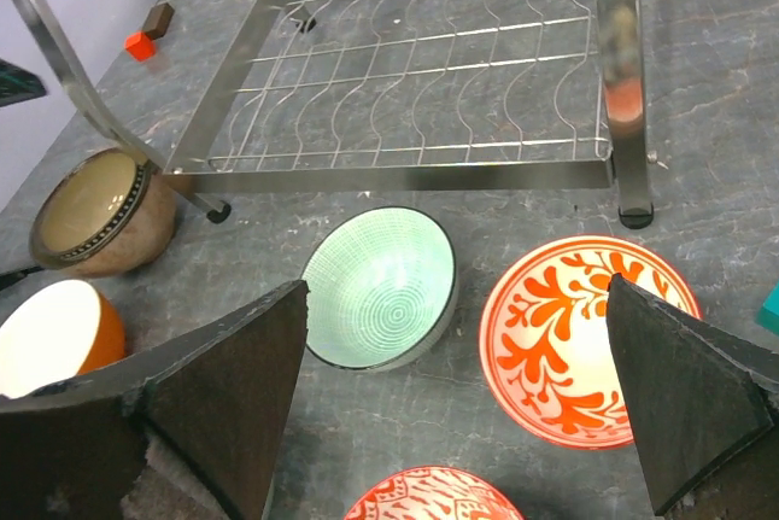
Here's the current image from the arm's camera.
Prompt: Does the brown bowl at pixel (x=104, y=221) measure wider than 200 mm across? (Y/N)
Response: N

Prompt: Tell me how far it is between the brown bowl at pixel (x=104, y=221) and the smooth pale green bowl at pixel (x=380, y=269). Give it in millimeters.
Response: 255 mm

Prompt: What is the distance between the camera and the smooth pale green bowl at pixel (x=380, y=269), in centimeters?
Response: 37.5 cm

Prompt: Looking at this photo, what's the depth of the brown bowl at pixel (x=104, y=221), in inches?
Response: 17.2 in

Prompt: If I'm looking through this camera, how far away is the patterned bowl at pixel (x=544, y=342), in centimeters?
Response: 31.4 cm

